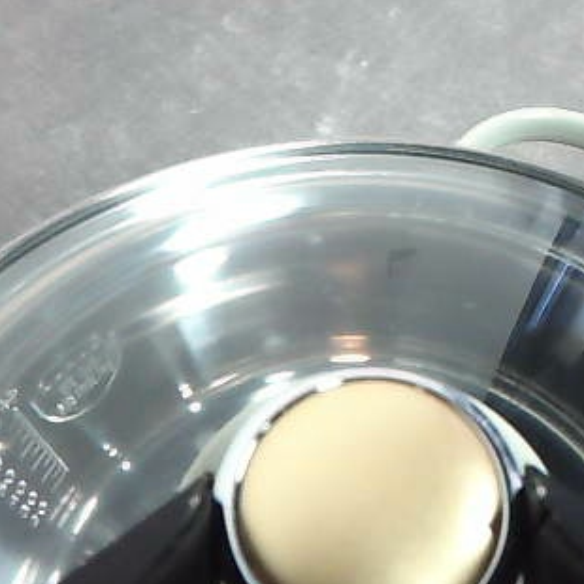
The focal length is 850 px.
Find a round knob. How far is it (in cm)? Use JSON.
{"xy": [370, 494], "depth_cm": 11.2}
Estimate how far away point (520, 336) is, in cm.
25.0
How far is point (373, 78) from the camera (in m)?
0.428
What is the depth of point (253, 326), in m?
0.250
